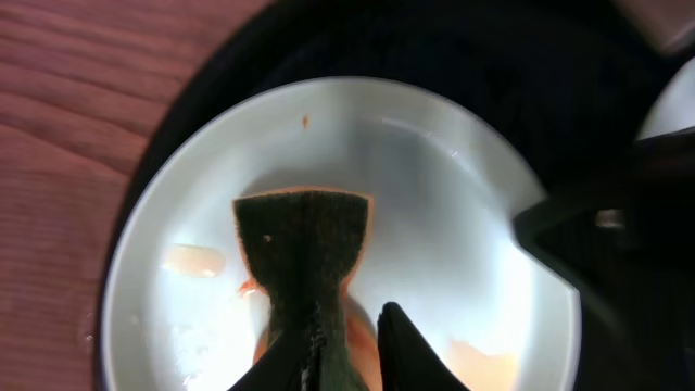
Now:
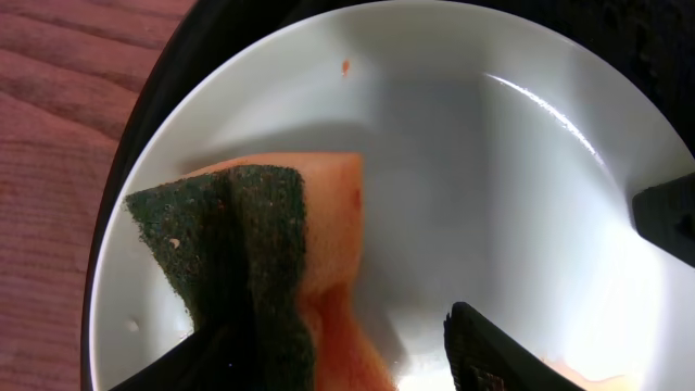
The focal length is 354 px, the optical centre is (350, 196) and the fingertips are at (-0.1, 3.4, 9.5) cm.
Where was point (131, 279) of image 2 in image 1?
[135, 281]
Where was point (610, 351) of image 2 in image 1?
[500, 333]
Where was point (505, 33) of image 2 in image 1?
[425, 105]
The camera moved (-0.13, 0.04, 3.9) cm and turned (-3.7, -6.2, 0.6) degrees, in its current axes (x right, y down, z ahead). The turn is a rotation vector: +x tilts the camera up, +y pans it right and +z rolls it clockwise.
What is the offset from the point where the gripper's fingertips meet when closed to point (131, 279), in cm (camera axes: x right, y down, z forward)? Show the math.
In image 1: (135, 281)
Lens distortion: small
Without the rotation = (135, 281) rotated by (3.7, 6.2, -0.6) degrees = (187, 255)
Disparity in x = 187 − 131 = 56 px
Pixels from centre = 187 − 350 = -163 px
Depth = (focal length × move right − pixels from centre × move ahead) ÷ disparity = (354 × (-0.13) − (-163) × 3.9) ÷ 56 = (-46.02 − (-635.7)) ÷ 56 = 589.68 ÷ 56 = 10.5 cm
Right of the camera = (x − centre x) × depth ÷ focal length = (131 − 350) × 10.5 ÷ 354 = -6.5 cm
Down from the camera = (y − centre y) × depth ÷ focal length = (279 − 196) × 10.5 ÷ 354 = 2.5 cm
From the fingertips = (right, down, depth) − fingertips = (-6.5, 2.5, 10.5) − (-0.1, 3.4, 9.5) = (-6.4, -0.9, 1.0) cm
Is that point where the fingertips would close? no
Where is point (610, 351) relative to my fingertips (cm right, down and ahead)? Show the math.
In image 1: (500, 333)
Lens distortion: small
Without the rotation = (500, 333) rotated by (3.7, 6.2, -0.6) degrees = (545, 312)
Disparity in x = 545 − 610 = -65 px
Pixels from centre = 545 − 350 = 195 px
Depth = (focal length × move right − pixels from centre × move ahead) ÷ disparity = (354 × (-0.13) − 195 × 3.9) ÷ (-65) = (-46.02 − 760.5) ÷ (-65) = -806.52 ÷ (-65) = 12.4 cm
Right of the camera = (x − centre x) × depth ÷ focal length = (610 − 350) × 12.4 ÷ 354 = 9.1 cm
Down from the camera = (y − centre y) × depth ÷ focal length = (351 − 196) × 12.4 ÷ 354 = 5.4 cm
From the fingertips = (right, down, depth) − fingertips = (9.1, 5.4, 12.4) − (-0.1, 3.4, 9.5) = (9.2, 2.0, 2.9) cm
Is that point where the fingertips would close? no
